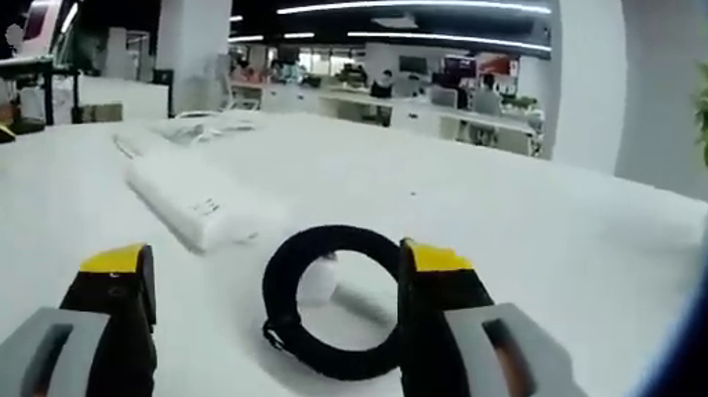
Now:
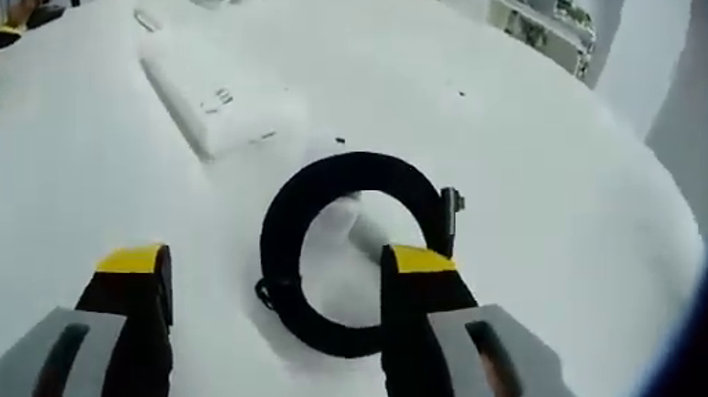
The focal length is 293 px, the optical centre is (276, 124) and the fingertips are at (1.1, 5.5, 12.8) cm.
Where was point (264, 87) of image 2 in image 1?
[245, 196]
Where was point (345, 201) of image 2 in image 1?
[328, 264]
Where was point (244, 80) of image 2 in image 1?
[228, 191]
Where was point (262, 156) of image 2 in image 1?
[249, 252]
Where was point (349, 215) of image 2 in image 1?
[331, 279]
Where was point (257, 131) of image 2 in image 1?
[243, 232]
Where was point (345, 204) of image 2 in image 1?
[328, 266]
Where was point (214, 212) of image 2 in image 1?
[211, 290]
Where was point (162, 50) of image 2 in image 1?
[148, 170]
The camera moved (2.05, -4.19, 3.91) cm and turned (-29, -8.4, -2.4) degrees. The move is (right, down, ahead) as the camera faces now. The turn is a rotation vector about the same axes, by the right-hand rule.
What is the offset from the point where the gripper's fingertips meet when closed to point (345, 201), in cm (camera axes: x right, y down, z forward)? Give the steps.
Match in image 1: (328, 264)
Lens distortion: too large to triangulate
Estimated depth ≈ 13.6 cm
Right of the camera ≈ 3.4 cm
Down from the camera ≈ 3.8 cm
From the fingertips = (right, down, depth) - fingertips = (3.4, 3.8, 13.6) - (1.1, 5.5, 12.8) = (2.3, -1.7, 0.8) cm
Is that point where the fingertips would close? maybe
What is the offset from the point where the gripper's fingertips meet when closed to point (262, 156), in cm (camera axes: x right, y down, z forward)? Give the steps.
Match in image 1: (249, 252)
Lens distortion: too large to triangulate
Estimated depth ≈ 21.6 cm
Right of the camera = (x - centre x) × depth / focal length = (262 - 276) × 21.6 / 293 = -1.0 cm
Down from the camera = (y - centre y) × depth / focal length = (156 - 124) × 21.6 / 293 = 2.4 cm
From the fingertips = (right, down, depth) - fingertips = (-1.0, 2.4, 21.6) - (1.1, 5.5, 12.8) = (-2.1, -3.1, 8.8) cm
Is that point where the fingertips would close? no
